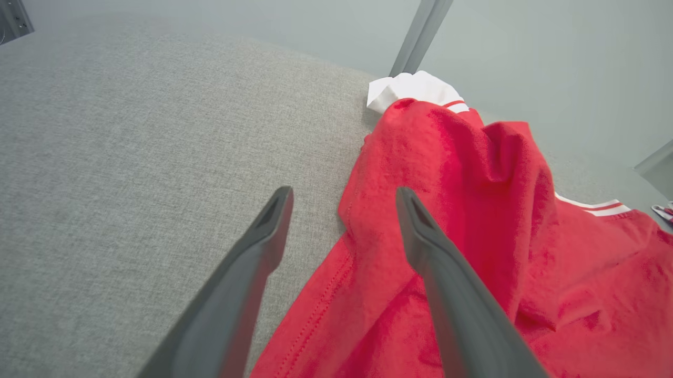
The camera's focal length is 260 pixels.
| closer to camera (the spot at (x=552, y=98) vs the spot at (x=145, y=22)) | spot at (x=145, y=22) |
| the spot at (x=501, y=172) camera distance (inches) | 6.4 |
| distance between the spot at (x=325, y=296) and the spot at (x=448, y=40) (inches) | 28.3 |
| the spot at (x=448, y=40) vs the spot at (x=325, y=296) farther | spot at (x=448, y=40) |
| the spot at (x=347, y=92) farther than the spot at (x=401, y=169) by (inches) | 5.8 |
| d(the spot at (x=145, y=22), the spot at (x=552, y=98)) (inches) | 38.5 |
